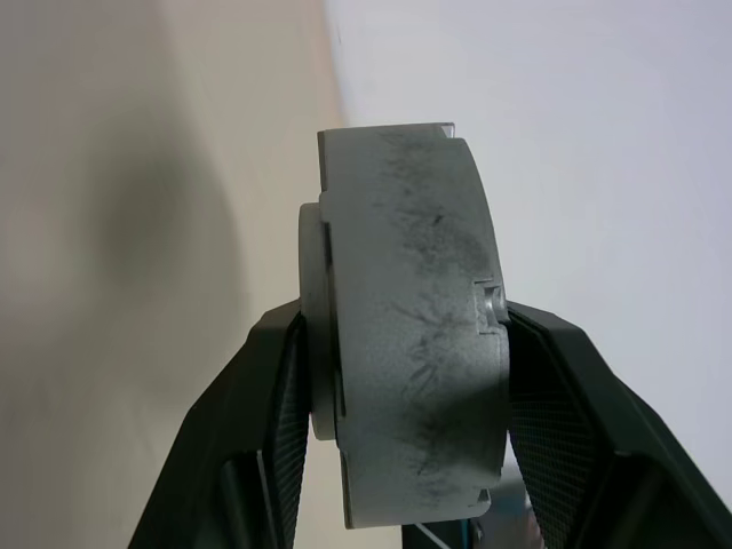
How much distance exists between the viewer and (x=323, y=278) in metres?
0.082

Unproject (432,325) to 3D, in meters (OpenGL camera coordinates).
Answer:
(0.011, -0.008, -0.076)

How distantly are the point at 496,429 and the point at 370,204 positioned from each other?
0.047 meters

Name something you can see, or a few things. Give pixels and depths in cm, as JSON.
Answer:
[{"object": "lid", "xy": [311, 332], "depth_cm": 8.3}]

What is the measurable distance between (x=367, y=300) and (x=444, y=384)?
1.9cm

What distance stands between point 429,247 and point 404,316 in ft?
0.045

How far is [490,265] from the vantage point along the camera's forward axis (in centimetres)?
8.0

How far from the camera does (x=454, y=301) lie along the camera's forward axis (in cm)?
7.7

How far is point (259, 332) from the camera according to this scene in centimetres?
8.0

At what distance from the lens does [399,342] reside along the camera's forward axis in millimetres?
76

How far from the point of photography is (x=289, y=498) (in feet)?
0.239

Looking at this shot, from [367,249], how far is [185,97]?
13.0 centimetres

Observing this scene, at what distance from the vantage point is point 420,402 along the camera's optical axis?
0.253 feet

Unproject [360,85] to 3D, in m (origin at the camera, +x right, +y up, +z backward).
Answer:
(-0.006, 0.223, -0.524)

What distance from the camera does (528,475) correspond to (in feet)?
0.268
